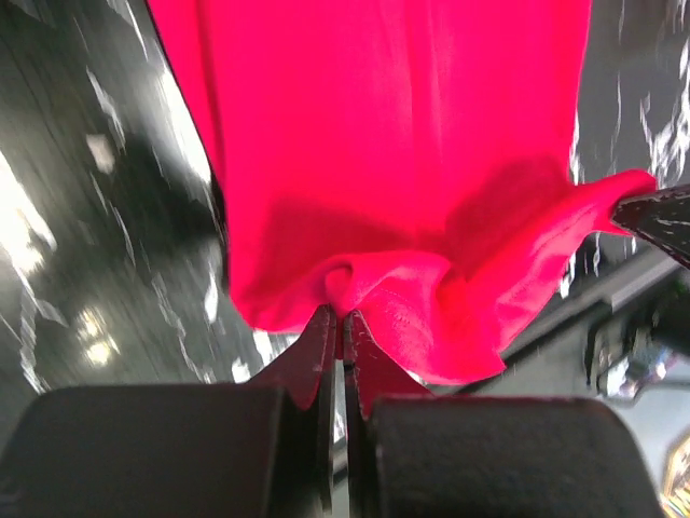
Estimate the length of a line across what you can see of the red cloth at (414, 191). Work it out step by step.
Actual span: about 18.3 cm
Edges: (223, 191), (646, 191)
Apparent span = 646 - 223 = 423 px
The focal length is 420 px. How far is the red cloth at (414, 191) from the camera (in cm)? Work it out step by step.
Depth = focal length * actual span / apparent span = 420 * 18.3 / 423 = 18.2 cm
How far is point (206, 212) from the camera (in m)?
0.171
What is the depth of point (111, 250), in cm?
15.9
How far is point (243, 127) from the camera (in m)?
0.162
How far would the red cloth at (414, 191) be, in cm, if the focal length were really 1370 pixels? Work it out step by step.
Depth = focal length * actual span / apparent span = 1370 * 18.3 / 423 = 59.3 cm
